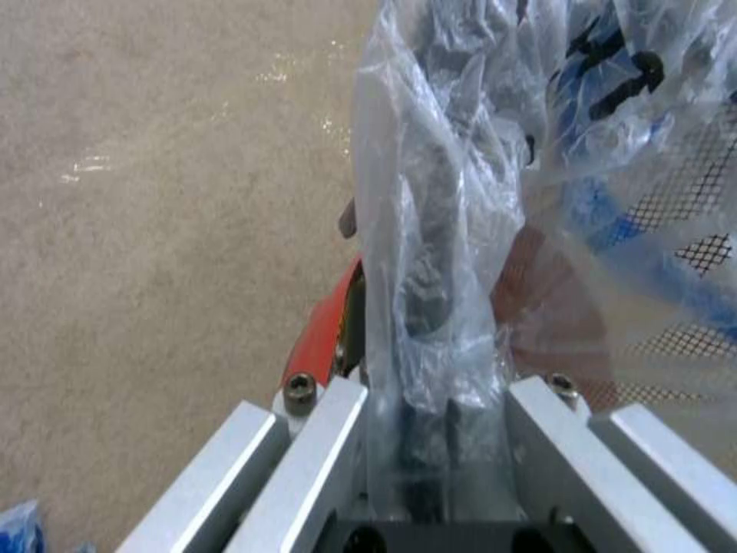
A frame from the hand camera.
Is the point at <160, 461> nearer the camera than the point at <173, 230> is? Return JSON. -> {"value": true}
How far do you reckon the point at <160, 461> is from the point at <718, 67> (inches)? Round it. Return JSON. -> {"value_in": 16}
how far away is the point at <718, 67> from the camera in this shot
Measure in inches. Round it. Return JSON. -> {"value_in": 6}
